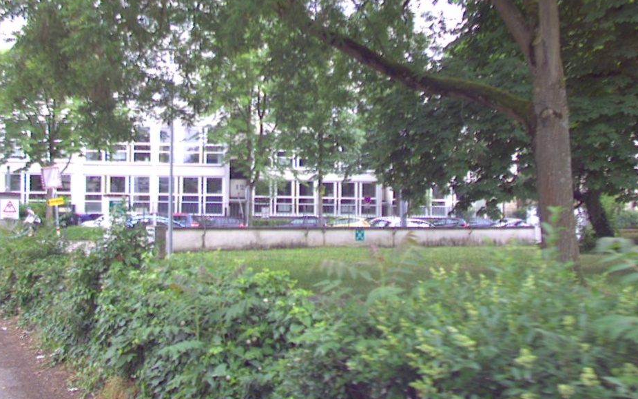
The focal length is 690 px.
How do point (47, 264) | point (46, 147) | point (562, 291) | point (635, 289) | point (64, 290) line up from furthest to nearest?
point (46, 147)
point (635, 289)
point (562, 291)
point (47, 264)
point (64, 290)

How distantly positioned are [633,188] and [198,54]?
383 inches

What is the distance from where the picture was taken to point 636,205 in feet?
43.7

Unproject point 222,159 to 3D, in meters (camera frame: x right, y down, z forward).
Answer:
(-6.56, -2.62, 46.20)

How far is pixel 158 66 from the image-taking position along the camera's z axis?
14.8 meters

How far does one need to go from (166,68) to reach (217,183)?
37.0m

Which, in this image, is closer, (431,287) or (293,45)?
(293,45)

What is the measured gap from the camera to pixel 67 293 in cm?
750

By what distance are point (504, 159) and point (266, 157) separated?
35995mm

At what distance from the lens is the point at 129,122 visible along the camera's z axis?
1460 cm

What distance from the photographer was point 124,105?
549 inches

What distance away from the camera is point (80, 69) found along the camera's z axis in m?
7.40

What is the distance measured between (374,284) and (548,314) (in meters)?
4.17

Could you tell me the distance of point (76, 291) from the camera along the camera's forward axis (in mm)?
6562

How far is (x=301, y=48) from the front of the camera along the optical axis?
1027cm

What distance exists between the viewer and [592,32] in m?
14.8

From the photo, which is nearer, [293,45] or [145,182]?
[293,45]

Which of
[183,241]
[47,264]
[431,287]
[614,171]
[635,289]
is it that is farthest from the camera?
[183,241]

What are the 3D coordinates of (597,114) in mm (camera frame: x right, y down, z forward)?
(5229, -1565, 13485)

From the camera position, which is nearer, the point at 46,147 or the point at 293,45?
the point at 293,45

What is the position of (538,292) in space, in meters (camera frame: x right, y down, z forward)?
(2.88, 1.20, 9.43)

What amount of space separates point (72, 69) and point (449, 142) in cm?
855

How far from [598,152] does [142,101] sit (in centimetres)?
943
